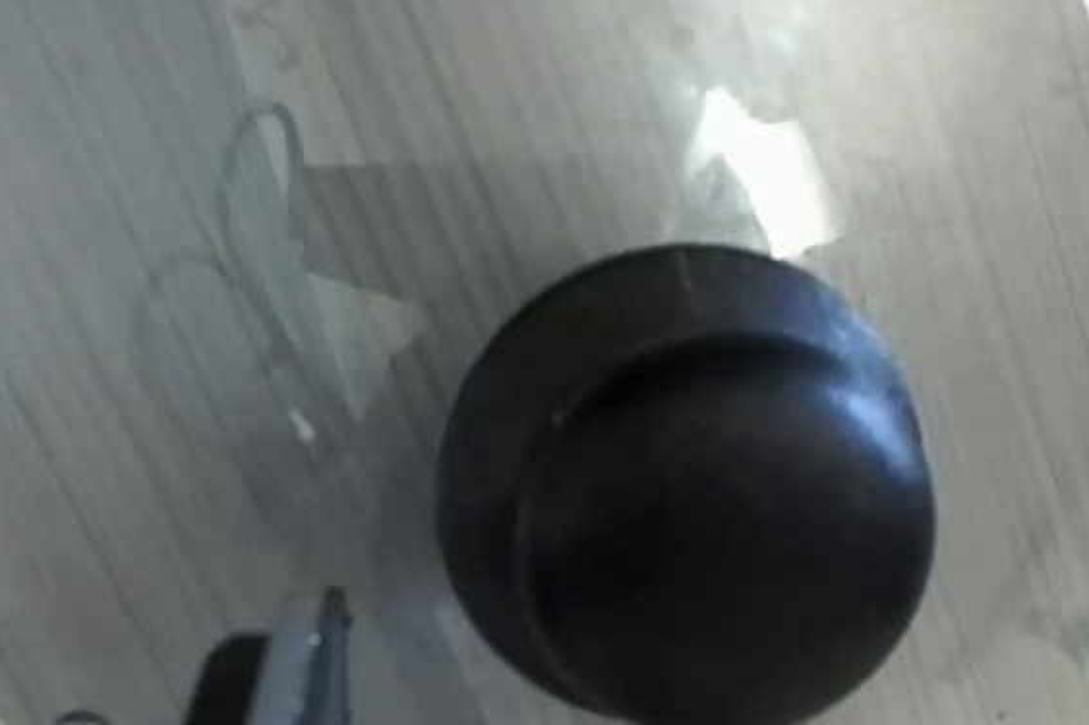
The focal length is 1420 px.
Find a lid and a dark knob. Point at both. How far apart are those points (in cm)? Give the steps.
Lid: at (273, 74), depth ≈ 19.6 cm
Dark knob: at (685, 480), depth ≈ 14.6 cm
Gap in the image plane ≈ 7.5 cm
Depth gap = 19.6 − 14.6 = 5.0 cm
Distance = √(gap in the image plane² + depth gap²) = √(7.5² + 5.0²) = 9.0 cm
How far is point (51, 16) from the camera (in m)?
0.192
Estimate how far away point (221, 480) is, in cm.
20.9
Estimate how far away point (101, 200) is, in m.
0.198
